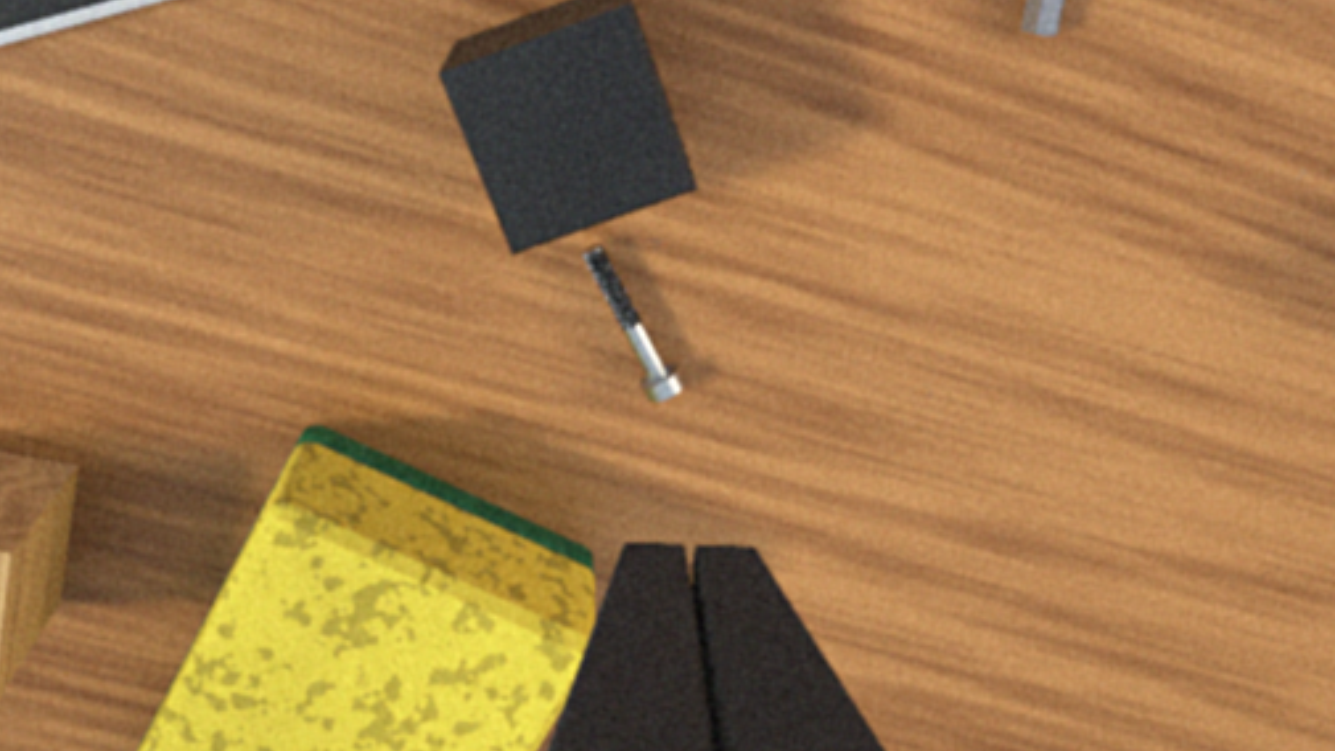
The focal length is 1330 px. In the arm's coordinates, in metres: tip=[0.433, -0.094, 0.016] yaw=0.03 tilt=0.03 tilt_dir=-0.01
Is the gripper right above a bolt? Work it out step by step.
Bolt: at (635, 331)
Where the gripper would land: (646, 299)
Gap right in the image ≈ -0.002 m
Gap up in the image ≈ -0.004 m
Image right, in the arm's axes = (cos(yaw), sin(yaw)) = (cos(0.03), sin(0.03)) = (1.000, 0.030)
Image up, in the arm's axes = (-sin(yaw), cos(yaw)) = (-0.030, 1.000)
Move = gap right × image right + gap up × image up = -0.002 × (1.000, 0.030) + (-0.004) × (-0.030, 1.000) = (-0.002, -0.004) m
New position = tip + move = (0.433, -0.094) + (-0.002, -0.004) = (0.431, -0.098) m
Length of the move = √((-0.002)² + (-0.004)²) = 0.004 m
Lined up (within 0.02 m)? 0.004 < 0.02, so yes
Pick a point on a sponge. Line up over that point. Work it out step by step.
Sponge: at (366, 657)
Where the gripper would land: (646, 299)
Gap right in the image ≈ -0.045 m
Gap up in the image ≈ -0.051 m
Image right, in the arm's axes = (cos(yaw), sin(yaw)) = (cos(0.03), sin(0.03)) = (1.000, 0.030)
Image up, in the arm's axes = (-sin(yaw), cos(yaw)) = (-0.030, 1.000)
Move = gap right × image right + gap up × image up = -0.045 × (1.000, 0.030) + (-0.051) × (-0.030, 1.000) = (-0.043, -0.052) m
New position = tip + move = (0.433, -0.094) + (-0.043, -0.052) = (0.390, -0.146) m
Length of the move = √((-0.043)² + (-0.052)²) = 0.067 m
Already lined up (within 0.02 m)? 0.067 ≥ 0.02, so no
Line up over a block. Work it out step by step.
Block: at (567, 117)
Where the gripper would land: (646, 299)
Gap right in the image ≈ -0.014 m
Gap up in the image ≈ 0.039 m
Image right, in the arm's axes = (cos(yaw), sin(yaw)) = (cos(0.03), sin(0.03)) = (1.000, 0.030)
Image up, in the arm's axes = (-sin(yaw), cos(yaw)) = (-0.030, 1.000)
Move = gap right × image right + gap up × image up = -0.014 × (1.000, 0.030) + 0.039 × (-0.030, 1.000) = (-0.015, 0.039) m
New position = tip + move = (0.433, -0.094) + (-0.015, 0.039) = (0.418, -0.055) m
Length of the move = √((-0.015)² + 0.039²) = 0.042 m
Already lined up (within 0.02 m)? 0.042 ≥ 0.02, so no
